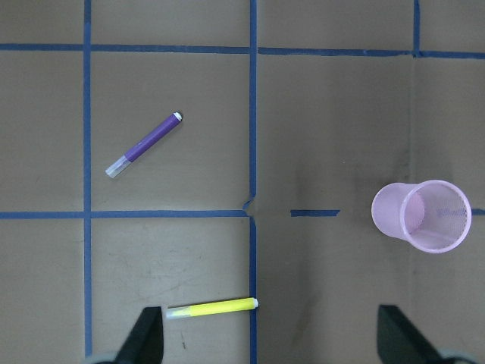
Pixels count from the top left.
Would the cup remain out ahead of the end effector after it moves 770 millimetres forward? (yes/no) -> No.
Would the purple pen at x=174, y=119 remain out ahead of the end effector after it moves 100 millimetres forward? (yes/no) -> Yes.
Before grasping the purple pen, what lateral and vertical alignment move is needed? -> 113 millimetres left / 112 millimetres up.
The cup is to the right of the end effector, true? (yes/no) -> Yes.
